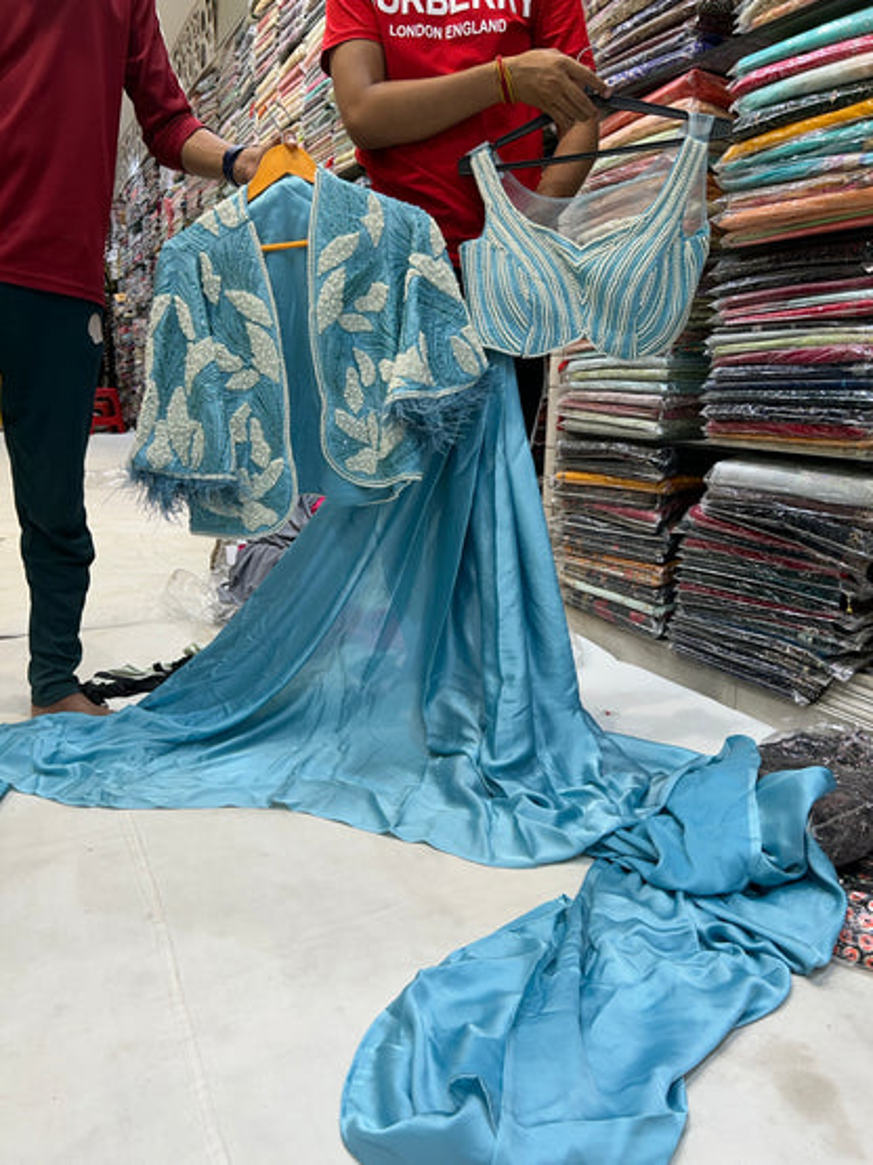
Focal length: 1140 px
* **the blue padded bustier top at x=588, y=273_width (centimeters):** 35
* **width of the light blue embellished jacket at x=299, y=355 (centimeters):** 54
